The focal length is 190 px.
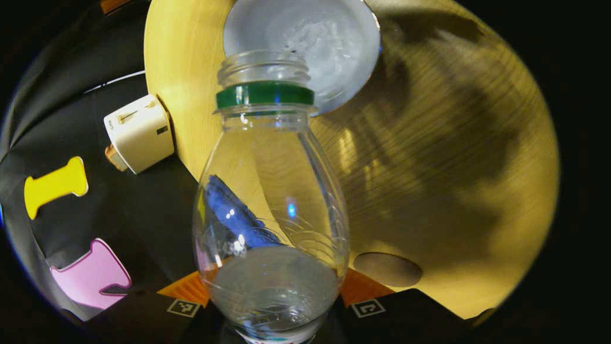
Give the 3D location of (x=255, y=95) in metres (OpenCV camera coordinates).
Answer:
(-0.018, -0.034, 0.066)

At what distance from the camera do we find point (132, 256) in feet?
0.838

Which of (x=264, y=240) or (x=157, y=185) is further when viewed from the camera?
(x=157, y=185)

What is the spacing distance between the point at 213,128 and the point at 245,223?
24.3cm

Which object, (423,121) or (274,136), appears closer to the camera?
(274,136)

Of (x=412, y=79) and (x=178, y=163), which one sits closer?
(x=412, y=79)

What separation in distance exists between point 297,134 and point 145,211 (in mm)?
501

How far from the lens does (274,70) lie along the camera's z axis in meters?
0.069

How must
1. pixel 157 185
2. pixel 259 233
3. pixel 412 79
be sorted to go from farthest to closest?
pixel 157 185 → pixel 412 79 → pixel 259 233

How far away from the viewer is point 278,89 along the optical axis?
6.8 centimetres

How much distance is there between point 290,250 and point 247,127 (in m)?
0.055

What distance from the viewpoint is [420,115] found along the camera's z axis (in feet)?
0.318

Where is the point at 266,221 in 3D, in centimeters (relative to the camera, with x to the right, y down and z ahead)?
(-1.3, 2.0, 6.4)

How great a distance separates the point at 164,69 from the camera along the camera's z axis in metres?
0.233

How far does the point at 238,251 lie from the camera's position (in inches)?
2.40

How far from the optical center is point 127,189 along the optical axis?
0.341m

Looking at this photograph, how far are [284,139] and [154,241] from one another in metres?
0.473

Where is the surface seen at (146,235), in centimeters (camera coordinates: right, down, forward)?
(-37.6, 17.7, 31.4)

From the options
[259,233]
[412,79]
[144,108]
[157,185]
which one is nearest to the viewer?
[259,233]

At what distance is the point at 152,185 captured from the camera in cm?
40.3

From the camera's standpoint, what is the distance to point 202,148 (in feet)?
1.067

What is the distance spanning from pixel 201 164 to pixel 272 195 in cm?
38.9

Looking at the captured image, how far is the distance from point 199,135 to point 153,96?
0.218 m
